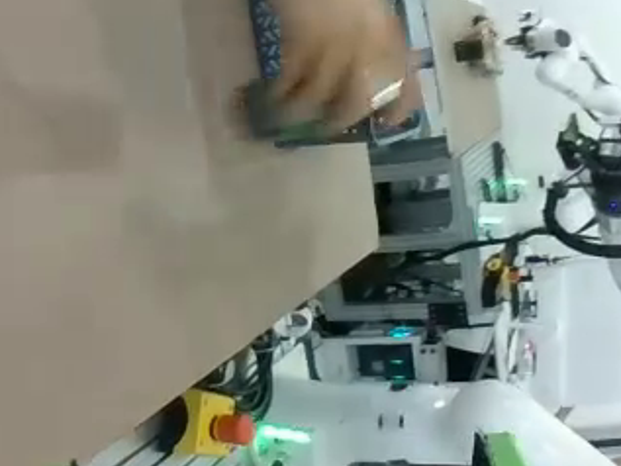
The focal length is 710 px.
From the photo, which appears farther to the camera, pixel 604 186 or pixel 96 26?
pixel 604 186

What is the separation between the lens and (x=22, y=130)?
46.7 cm

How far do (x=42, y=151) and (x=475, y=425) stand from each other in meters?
0.617

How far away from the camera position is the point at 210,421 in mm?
800

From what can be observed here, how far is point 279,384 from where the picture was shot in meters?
1.008

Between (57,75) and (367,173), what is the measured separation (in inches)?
25.54

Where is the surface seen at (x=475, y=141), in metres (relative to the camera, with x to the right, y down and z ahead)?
(0.669, -0.368, 2.823)

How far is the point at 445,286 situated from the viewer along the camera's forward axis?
281.7cm

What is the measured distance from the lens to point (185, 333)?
0.637 m

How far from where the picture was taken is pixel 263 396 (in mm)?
967

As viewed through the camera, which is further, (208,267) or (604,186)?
(604,186)

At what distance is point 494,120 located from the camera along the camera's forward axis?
317.6cm

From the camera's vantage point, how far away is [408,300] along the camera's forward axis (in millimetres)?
2824

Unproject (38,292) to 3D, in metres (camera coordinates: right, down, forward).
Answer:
(-0.191, 0.042, 0.474)

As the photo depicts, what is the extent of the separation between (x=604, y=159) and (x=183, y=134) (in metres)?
0.589

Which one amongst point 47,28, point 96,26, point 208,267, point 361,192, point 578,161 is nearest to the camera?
point 47,28

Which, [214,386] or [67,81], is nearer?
[67,81]

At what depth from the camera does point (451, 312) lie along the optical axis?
280.2cm

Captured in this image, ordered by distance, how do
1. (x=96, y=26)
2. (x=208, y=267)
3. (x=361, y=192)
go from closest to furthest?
1. (x=96, y=26)
2. (x=208, y=267)
3. (x=361, y=192)

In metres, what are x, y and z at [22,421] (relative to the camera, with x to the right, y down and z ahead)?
(-0.197, 0.130, 0.450)

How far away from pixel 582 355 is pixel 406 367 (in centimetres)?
102.4

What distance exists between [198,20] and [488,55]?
2.478 metres

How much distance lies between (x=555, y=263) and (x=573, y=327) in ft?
1.063
